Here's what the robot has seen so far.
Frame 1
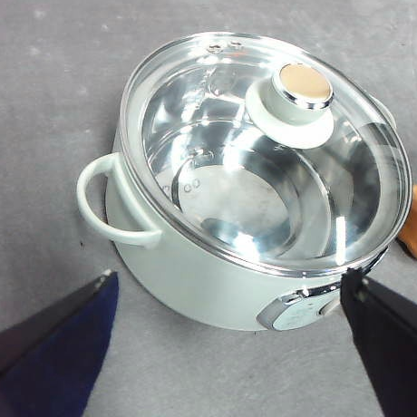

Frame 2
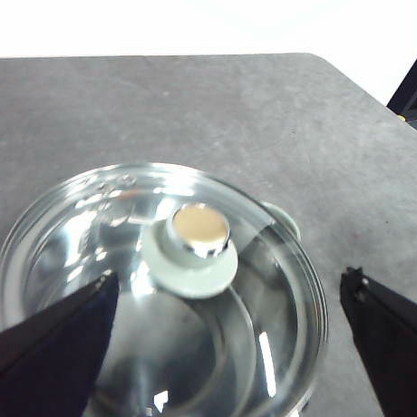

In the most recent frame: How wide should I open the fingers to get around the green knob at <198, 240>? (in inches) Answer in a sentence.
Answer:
A gripper closing on the green knob at <198, 240> needs an opening of about 2.3in.
